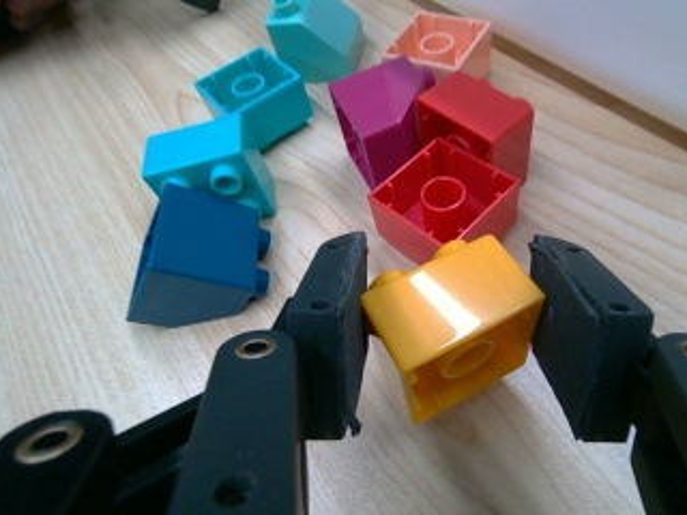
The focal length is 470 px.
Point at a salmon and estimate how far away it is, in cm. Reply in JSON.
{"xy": [439, 43], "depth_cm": 18.0}
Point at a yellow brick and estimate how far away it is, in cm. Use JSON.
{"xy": [462, 322], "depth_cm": 8.5}
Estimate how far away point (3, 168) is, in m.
0.204
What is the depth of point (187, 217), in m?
0.136
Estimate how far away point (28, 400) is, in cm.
13.8
